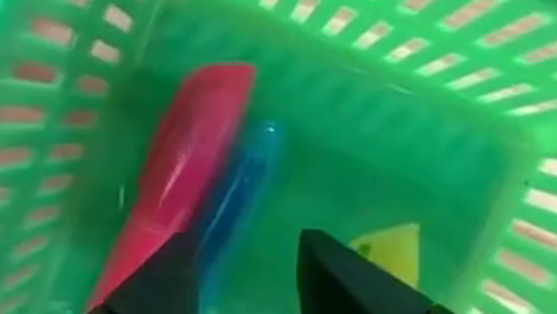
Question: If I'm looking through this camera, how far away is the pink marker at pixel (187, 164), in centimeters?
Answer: about 11.6 cm

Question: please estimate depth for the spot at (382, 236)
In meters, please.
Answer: about 0.131 m

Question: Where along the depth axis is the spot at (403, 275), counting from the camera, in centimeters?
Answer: about 13.0 cm

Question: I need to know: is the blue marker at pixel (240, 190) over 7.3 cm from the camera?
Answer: yes

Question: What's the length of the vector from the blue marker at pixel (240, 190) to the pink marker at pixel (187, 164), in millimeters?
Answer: about 14 mm

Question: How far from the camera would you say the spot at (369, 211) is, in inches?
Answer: about 5.1 in

